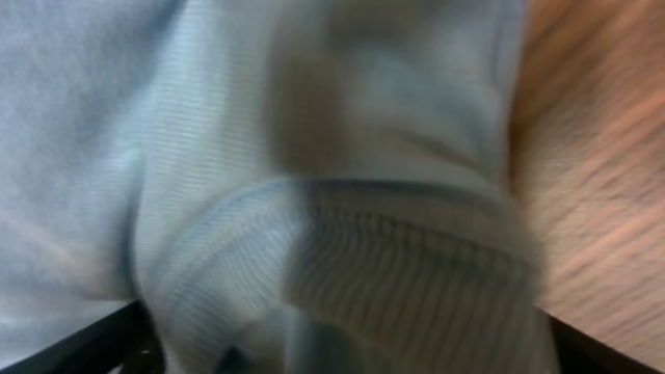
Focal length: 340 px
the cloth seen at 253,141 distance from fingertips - 0.05 m
